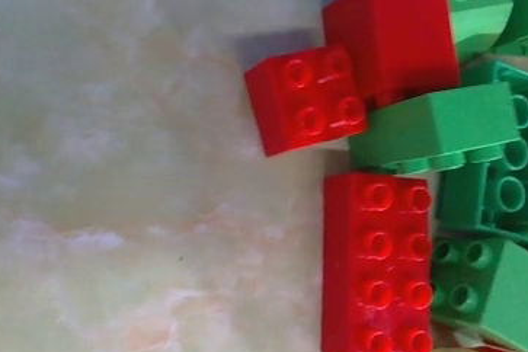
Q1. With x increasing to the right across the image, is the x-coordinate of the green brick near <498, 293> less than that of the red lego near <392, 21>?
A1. no

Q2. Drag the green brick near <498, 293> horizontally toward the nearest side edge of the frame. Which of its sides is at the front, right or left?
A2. right

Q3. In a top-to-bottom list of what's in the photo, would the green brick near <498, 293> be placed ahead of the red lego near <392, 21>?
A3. no

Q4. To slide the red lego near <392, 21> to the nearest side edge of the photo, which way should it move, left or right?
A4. right

